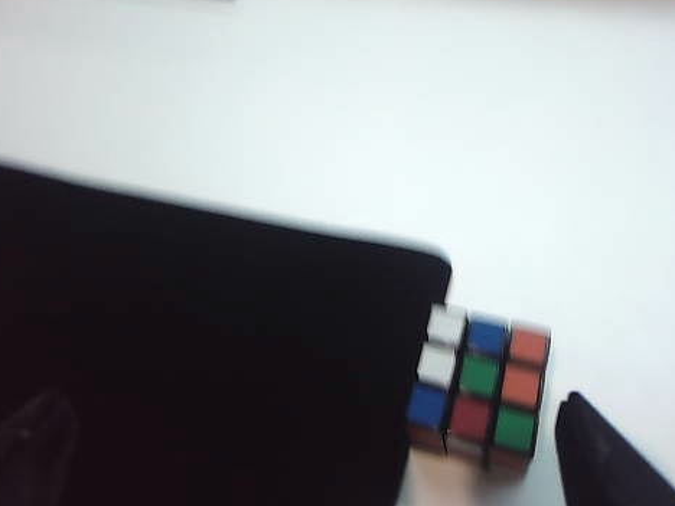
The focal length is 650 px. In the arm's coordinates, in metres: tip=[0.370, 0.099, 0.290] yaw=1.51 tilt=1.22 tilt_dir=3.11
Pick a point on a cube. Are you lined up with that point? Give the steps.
Cube: at (482, 387)
Going straight down, the gripper lands: below the picture
Error right in the picture ≈ 0.033 m
Error up in the picture ≈ 0.072 m
Picture right, in the arm's axes = (cos(yaw), sin(yaw)) = (cos(1.51), sin(1.51)) = (0.061, 0.998)
Picture up, in the arm's axes = (-sin(yaw), cos(yaw)) = (-0.998, 0.061)
Move = error right * picture right + error up * picture up = 0.033 * (0.061, 0.998) + 0.072 * (-0.998, 0.061) = (-0.070, 0.037) m
Goal = tip + move = (0.370, 0.099) + (-0.070, 0.037) = (0.300, 0.136) m
Distance to move = sqrt((-0.070)^2 + 0.037^2) = 0.079 m
Lined up (within 0.02 m)? 0.079 >= 0.02, so no
